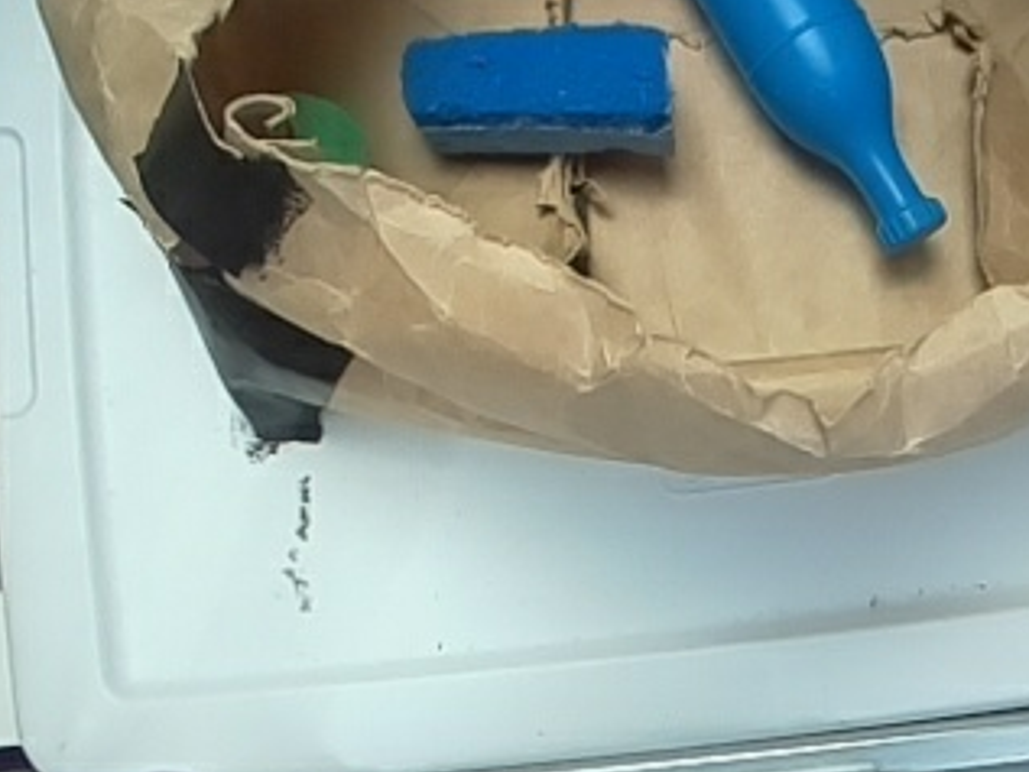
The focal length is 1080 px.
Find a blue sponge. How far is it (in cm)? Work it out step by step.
Location: (514, 92)
Opposite edges: (404, 90), (670, 90)
Size in the image = 670 - 404 = 266 px
Actual size ≈ 6.7 cm
Distance from the camera = focal length * actual size / size in the image = 1080 * 6.7 / 266 = 27.2 cm
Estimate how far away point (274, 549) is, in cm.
28.5
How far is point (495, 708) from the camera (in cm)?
27.9
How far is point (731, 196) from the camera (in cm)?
28.2
